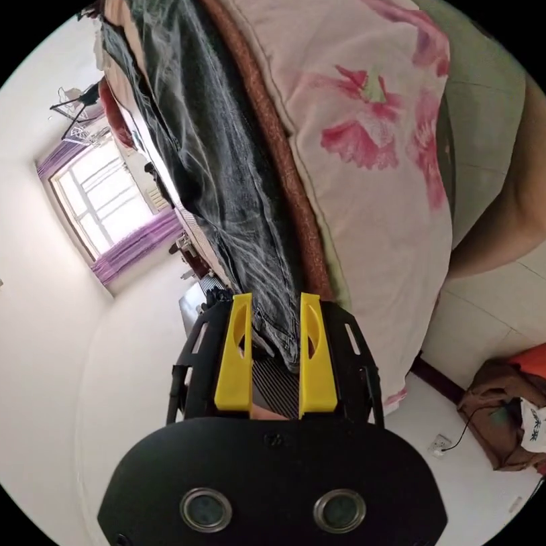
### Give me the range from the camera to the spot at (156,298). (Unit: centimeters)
284.9 centimeters

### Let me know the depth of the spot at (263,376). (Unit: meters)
1.227 meters

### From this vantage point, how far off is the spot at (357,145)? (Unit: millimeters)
128 millimeters

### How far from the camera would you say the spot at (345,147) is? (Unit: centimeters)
13.0 centimeters

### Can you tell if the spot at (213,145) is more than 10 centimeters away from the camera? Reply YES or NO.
YES

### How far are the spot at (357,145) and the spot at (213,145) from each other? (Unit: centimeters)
18.7 centimeters

